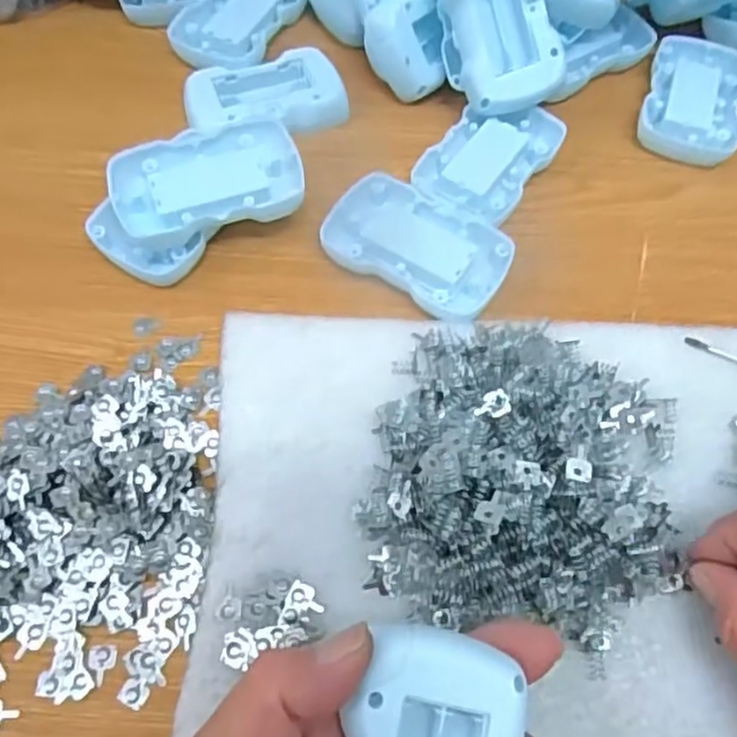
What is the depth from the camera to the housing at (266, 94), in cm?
38.7
